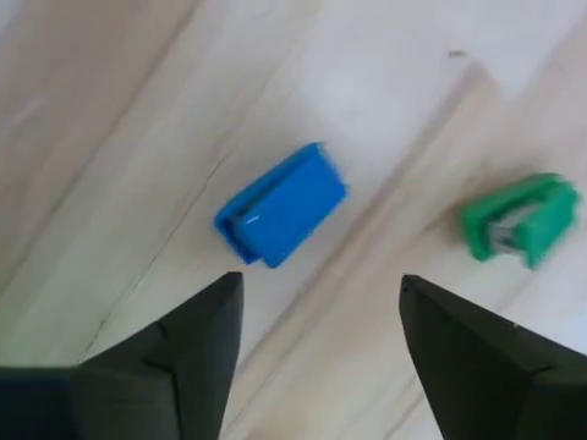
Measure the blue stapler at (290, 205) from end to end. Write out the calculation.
Real size ≈ 3.7 cm
Edge pixels: (232, 249), (336, 171)
Apparent size = √((336 − 232)² + (249 − 171)²) = 130 px
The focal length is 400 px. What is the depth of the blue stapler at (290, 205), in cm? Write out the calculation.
Depth = focal length × real size / apparent size = 400 × 3.7 / 130 = 11.4 cm
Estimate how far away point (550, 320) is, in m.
0.156
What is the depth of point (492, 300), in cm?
14.7
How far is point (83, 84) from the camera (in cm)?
10.5
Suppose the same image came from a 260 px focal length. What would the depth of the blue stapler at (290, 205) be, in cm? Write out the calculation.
Depth = focal length × real size / apparent size = 260 × 3.7 / 130 = 7.4 cm
